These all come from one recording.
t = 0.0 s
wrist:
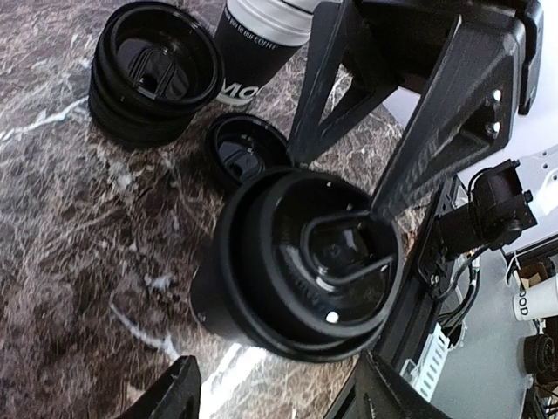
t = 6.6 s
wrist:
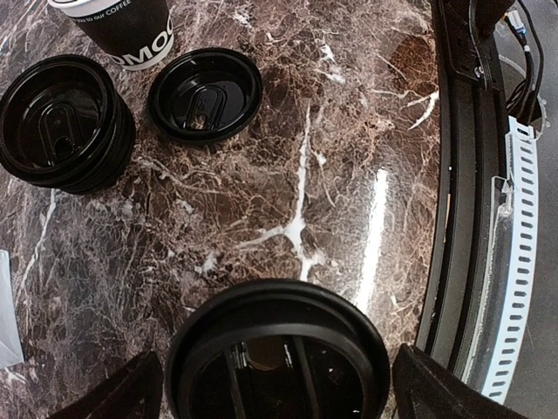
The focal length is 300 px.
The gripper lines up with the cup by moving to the left.
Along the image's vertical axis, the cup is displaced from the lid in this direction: up.
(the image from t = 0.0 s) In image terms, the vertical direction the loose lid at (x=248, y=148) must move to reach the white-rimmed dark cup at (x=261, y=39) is up.
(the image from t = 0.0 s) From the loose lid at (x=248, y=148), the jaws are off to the right as seen in the photo.
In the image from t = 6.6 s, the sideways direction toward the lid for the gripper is left.
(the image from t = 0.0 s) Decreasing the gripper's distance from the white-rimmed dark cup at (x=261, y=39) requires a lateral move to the left.
